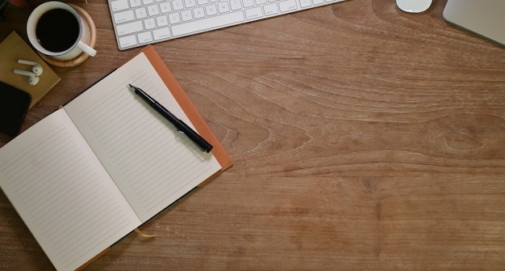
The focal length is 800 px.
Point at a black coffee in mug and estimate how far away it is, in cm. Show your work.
Location: (57, 30)
Endpoints: (38, 40), (77, 19)
Size in the image = √((77 − 38)² + (40 − 19)²) = 44 px
True size ≈ 5.4 cm
Distance from the camera = focal length × true size / size in the image = 800 × 5.4 / 44 = 98.2 cm
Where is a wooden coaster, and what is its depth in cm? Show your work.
Location: (82, 54)
Endpoints: (60, 66), (91, 19)
Size in the image = √((91 − 60)² + (66 − 19)²) = 56 px
True size ≈ 7.3 cm
Distance from the camera = focal length × true size / size in the image = 800 × 7.3 / 56 = 104.3 cm
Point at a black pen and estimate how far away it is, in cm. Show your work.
Location: (174, 120)
Endpoints: (128, 84), (210, 150)
Size in the image = √((210 − 128)² + (150 − 84)²) = 105 px
True size ≈ 13.2 cm
Distance from the camera = focal length × true size / size in the image = 800 × 13.2 / 105 = 100.6 cm
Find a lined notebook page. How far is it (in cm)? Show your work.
Location: (140, 138)
Endpoints: (102, 80), (177, 198)
Size in the image = √((177 − 102)² + (198 − 80)²) = 140 px
True size ≈ 17.9 cm
Distance from the camera = focal length × true size / size in the image = 800 × 17.9 / 140 = 102.3 cm
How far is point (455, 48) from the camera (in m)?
1.032
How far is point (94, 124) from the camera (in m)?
1.014
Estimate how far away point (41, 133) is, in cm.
101.0
